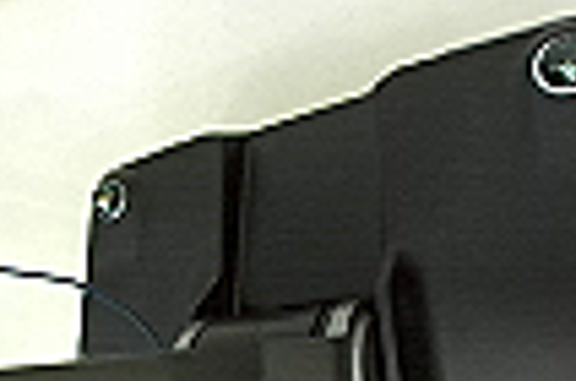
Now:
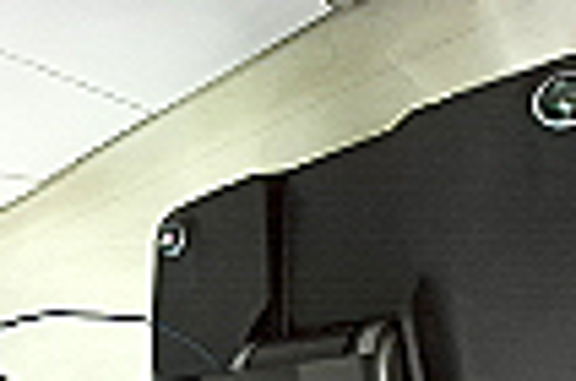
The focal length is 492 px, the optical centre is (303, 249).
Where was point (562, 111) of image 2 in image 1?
[563, 74]
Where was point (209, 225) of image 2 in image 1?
[154, 188]
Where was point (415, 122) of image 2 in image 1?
[397, 83]
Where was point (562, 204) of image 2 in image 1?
[561, 181]
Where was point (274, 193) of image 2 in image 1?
[233, 156]
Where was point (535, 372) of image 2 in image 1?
[523, 367]
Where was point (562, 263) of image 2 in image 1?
[558, 247]
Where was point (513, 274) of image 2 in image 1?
[504, 257]
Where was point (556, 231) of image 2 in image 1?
[554, 211]
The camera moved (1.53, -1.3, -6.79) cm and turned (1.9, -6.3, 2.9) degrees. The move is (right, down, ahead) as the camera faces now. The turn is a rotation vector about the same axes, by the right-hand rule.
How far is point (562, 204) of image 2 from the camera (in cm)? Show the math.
Same point in image 1: (561, 181)
Lens distortion: small
Corrected for the turn = (561, 181) rotated by (-1.9, 6.3, -2.9) degrees = (629, 178)
Disparity in x = 629 - 562 = 67 px
Pixels from centre = 629 - 303 = 326 px
Depth = (focal length · move right - pixels from centre · move ahead) / disparity = (492 · 1.53 - 326 · (-6.79)) / 67 = (752.76 - (-2213.54)) / 67 = 2966.3 / 67 = 44.3 cm
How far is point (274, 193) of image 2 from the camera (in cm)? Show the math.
Same point in image 1: (233, 156)
Lens distortion: small
Corrected for the turn = (233, 156) rotated by (-1.9, 6.3, -2.9) degrees = (284, 176)
Disparity in y = 176 - 193 = -17 px
Pixels from centre = 176 - 249 = -73 px
Depth = (focal length · move down - pixels from centre · move ahead) / disparity = (492 · (-1.3) - (-73) · (-6.79)) / (-17) = (-639.6 - 495.67) / (-17) = -1135.27 / (-17) = 66.8 cm
